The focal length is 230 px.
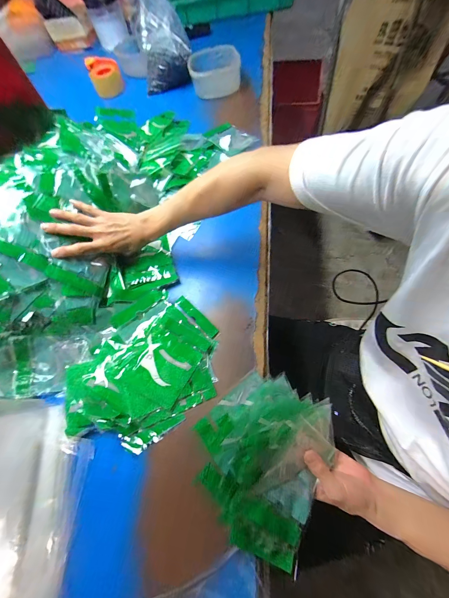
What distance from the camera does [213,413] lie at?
13.56 inches

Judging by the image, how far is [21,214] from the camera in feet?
1.304

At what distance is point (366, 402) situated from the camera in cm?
42.7

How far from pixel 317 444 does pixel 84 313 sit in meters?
0.443

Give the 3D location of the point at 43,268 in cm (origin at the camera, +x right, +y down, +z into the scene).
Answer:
(-31.7, -5.2, 39.8)

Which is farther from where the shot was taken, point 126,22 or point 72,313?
point 126,22

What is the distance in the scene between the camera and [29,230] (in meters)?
0.397

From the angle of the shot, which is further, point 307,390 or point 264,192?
point 307,390

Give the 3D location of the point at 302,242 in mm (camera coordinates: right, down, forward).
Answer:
(438, -315, 1287)

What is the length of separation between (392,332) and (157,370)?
36.1 centimetres

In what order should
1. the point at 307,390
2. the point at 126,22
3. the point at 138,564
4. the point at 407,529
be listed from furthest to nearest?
1. the point at 126,22
2. the point at 307,390
3. the point at 138,564
4. the point at 407,529

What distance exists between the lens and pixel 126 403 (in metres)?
0.374

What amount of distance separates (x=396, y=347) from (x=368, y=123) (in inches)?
71.41

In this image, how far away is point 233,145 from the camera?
2.113ft

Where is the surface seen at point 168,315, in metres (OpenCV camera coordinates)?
(-0.103, 0.031, 0.422)

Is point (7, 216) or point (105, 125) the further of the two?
point (105, 125)

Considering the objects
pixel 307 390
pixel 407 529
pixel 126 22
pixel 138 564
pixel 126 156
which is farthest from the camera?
pixel 126 22

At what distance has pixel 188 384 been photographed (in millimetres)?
390

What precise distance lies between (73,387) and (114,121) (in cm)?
67.5

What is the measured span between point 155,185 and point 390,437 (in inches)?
28.45

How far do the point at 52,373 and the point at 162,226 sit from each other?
33.2cm

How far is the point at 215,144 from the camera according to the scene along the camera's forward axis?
635mm

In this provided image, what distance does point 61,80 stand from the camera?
1.166 meters
